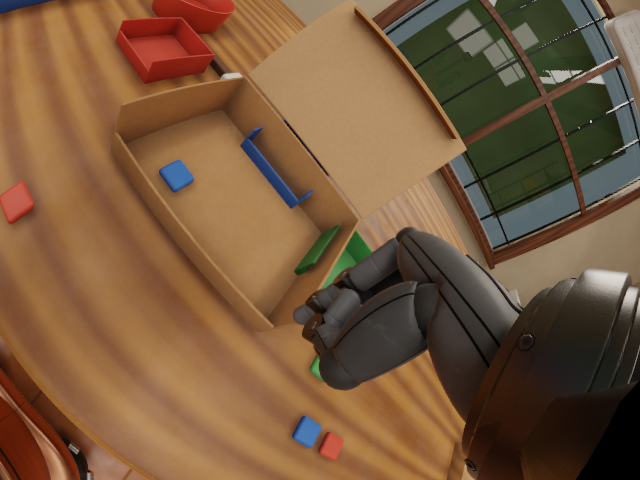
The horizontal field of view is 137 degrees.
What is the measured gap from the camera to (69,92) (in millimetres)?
152

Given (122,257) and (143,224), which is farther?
(143,224)

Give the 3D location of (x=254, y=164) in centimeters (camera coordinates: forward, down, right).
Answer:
(30.2, -9.0, -7.8)

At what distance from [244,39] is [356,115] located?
1.135 feet

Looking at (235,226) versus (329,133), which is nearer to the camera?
(235,226)

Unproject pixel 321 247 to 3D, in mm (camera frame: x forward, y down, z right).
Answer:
(289, 8, 2)

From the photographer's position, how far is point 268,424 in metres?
0.20

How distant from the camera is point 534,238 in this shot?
1616 mm

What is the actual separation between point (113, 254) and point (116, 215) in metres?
0.03

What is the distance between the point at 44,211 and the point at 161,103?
0.14 metres

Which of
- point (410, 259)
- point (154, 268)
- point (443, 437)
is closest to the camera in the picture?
point (410, 259)

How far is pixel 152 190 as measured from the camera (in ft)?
0.59

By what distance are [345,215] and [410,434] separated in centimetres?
34.9

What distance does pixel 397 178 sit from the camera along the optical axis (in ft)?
0.93

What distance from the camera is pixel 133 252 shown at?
0.574ft

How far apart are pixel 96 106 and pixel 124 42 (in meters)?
0.11

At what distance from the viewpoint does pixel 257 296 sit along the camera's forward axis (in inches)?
9.52

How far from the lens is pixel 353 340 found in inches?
3.20

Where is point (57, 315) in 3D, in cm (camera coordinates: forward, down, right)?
(11.5, 5.2, -18.1)

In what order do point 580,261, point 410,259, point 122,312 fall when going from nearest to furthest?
point 410,259 < point 122,312 < point 580,261

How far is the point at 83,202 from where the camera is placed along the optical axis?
0.15 metres

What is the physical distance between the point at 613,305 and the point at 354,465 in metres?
0.33
